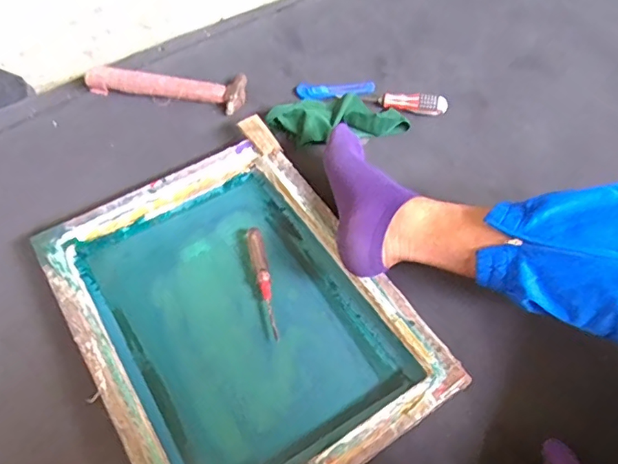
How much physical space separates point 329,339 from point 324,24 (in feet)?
2.001

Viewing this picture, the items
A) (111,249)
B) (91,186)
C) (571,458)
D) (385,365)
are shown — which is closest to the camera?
(571,458)

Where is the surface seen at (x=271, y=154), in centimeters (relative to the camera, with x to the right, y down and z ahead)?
(-5.5, -11.4, 75.5)

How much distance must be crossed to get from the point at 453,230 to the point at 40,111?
0.674m

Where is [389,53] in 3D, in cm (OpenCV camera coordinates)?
(14.7, -32.5, 93.4)

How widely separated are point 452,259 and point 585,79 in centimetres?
50.7

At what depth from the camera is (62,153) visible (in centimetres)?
80.4

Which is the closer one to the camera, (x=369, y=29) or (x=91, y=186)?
(x=91, y=186)

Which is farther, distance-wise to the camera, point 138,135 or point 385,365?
point 138,135

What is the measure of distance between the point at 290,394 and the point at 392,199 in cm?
26.3

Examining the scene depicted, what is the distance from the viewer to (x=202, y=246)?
715 mm

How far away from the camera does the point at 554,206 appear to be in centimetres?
55.4

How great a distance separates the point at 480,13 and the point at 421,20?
117 millimetres

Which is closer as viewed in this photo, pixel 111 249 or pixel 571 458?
pixel 571 458

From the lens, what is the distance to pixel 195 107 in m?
0.846

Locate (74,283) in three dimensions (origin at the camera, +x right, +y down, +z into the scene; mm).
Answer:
(-291, 65, 638)

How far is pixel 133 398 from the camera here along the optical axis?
0.578 metres

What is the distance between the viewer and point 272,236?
71.8 cm

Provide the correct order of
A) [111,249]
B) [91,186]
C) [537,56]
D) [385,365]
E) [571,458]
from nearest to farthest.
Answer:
1. [571,458]
2. [385,365]
3. [111,249]
4. [91,186]
5. [537,56]

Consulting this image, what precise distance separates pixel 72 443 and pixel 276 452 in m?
0.226

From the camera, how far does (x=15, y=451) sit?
55.5 centimetres

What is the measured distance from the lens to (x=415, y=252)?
2.009ft

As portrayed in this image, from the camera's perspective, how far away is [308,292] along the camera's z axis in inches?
26.63
